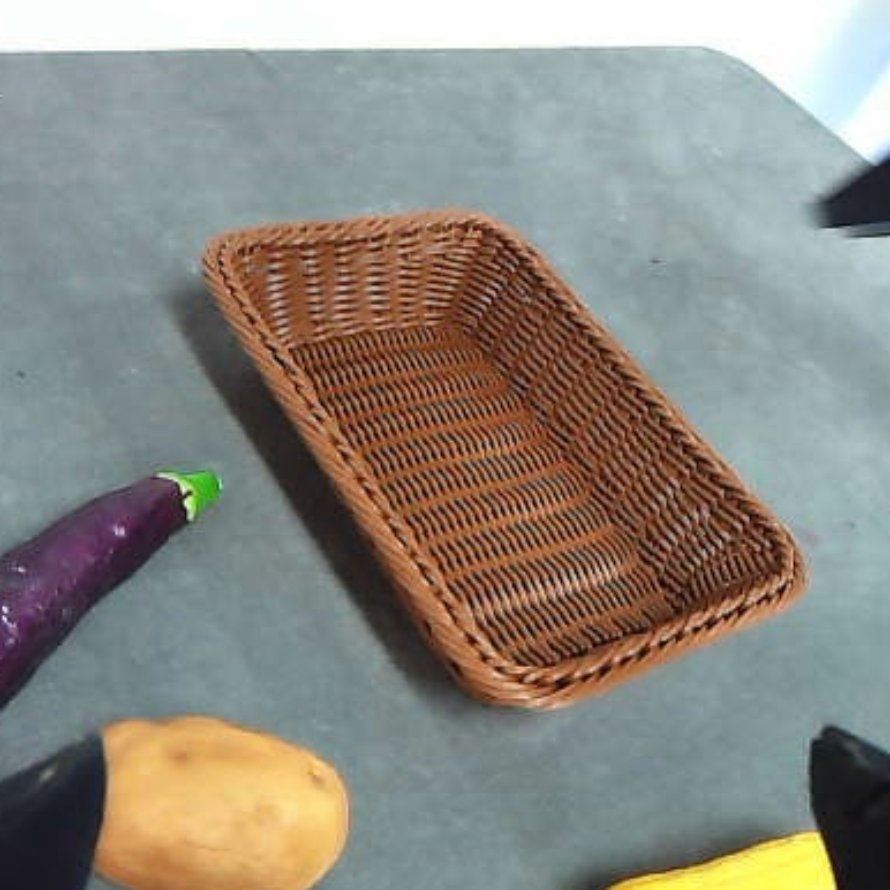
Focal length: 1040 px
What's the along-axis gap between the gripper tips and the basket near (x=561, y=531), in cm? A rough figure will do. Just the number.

39

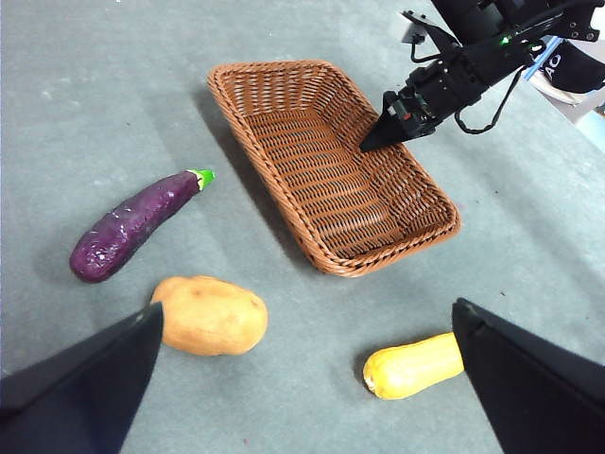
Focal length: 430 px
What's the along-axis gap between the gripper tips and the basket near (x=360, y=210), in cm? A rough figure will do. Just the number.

37

